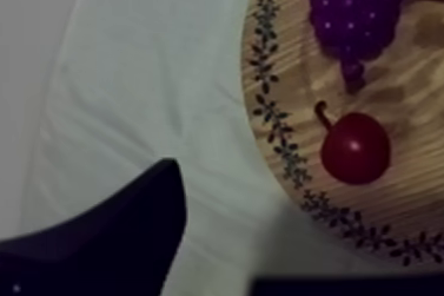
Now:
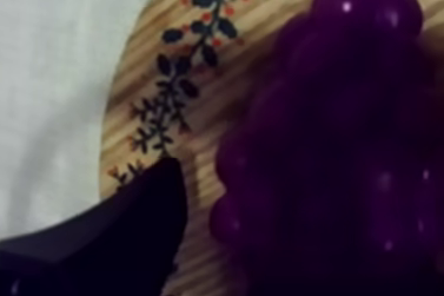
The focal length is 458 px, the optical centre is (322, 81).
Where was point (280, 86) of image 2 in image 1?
out of view
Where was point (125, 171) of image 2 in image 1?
out of view
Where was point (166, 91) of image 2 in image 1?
out of view
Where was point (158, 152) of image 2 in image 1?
out of view
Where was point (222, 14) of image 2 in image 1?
out of view
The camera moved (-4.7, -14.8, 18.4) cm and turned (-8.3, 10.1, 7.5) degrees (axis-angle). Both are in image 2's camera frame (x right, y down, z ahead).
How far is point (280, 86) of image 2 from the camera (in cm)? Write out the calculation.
Match in image 1: out of view, so can't triangulate
Depth by eye ≈ 11.6 cm
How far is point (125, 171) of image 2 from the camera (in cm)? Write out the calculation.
Match in image 1: out of view, so can't triangulate
Depth by eye ≈ 16.5 cm
